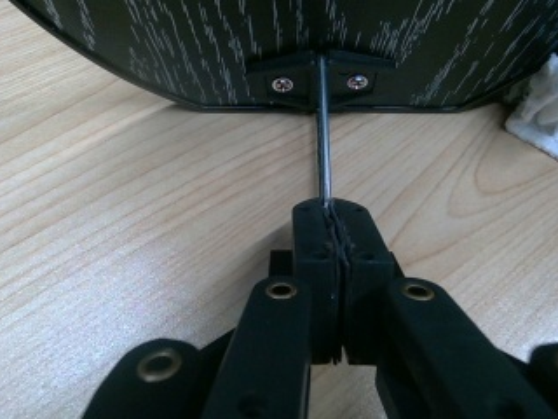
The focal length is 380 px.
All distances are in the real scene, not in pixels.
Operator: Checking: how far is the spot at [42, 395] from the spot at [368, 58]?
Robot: About 0.117m apart.
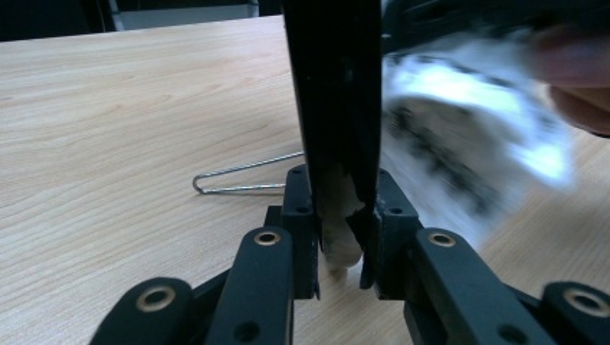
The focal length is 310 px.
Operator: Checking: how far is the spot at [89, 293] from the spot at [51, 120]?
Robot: About 0.178m apart.
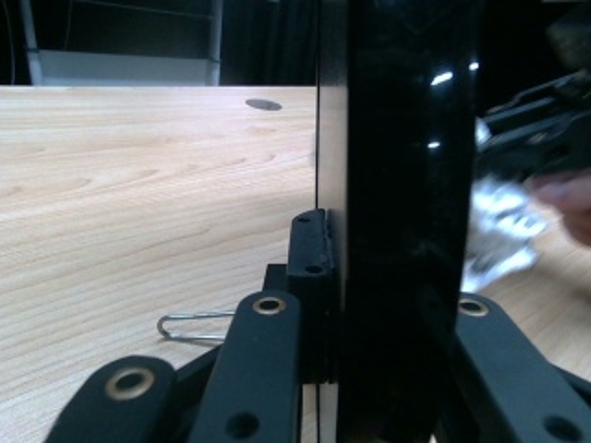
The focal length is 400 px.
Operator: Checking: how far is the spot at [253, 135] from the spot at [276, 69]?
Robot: About 1.483m apart.
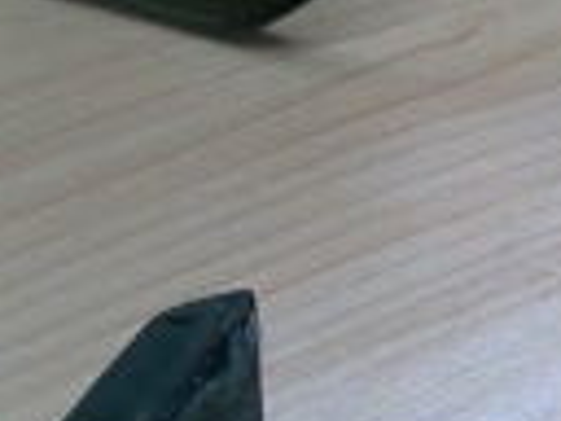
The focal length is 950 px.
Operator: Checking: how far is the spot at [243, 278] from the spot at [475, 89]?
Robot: About 0.079m apart.
